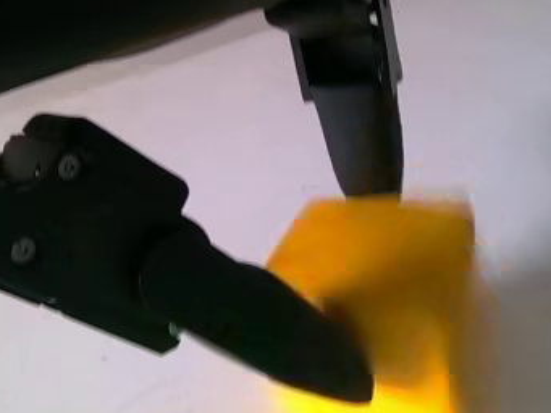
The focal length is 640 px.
In camera coordinates, pixel (x=496, y=207) has a depth of 0.248 metres.
In camera coordinates, pixel (x=548, y=207) has a depth of 0.240 metres.
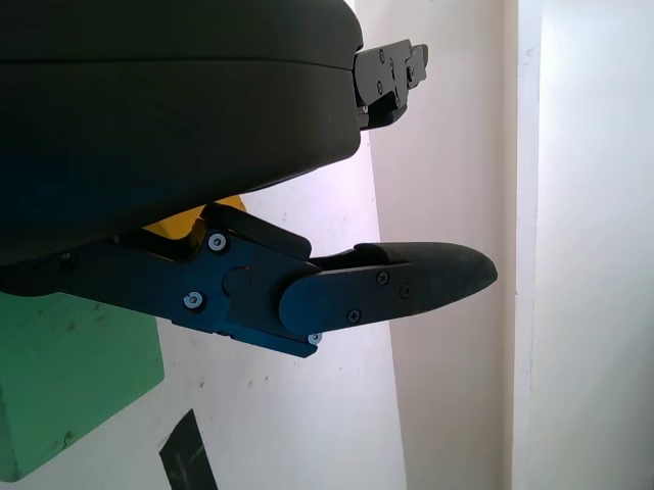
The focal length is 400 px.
In camera coordinates, pixel (x=646, y=314) has a depth of 0.600 metres.
In camera coordinates, pixel (x=626, y=238) has a depth of 0.578 metres.
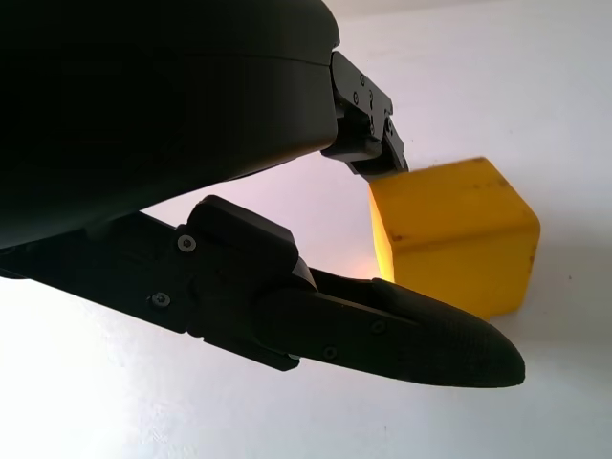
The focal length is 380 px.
In camera coordinates, pixel (x=129, y=375) has a depth of 0.182 metres.
In camera coordinates, pixel (x=541, y=201) has a depth of 0.214 metres.
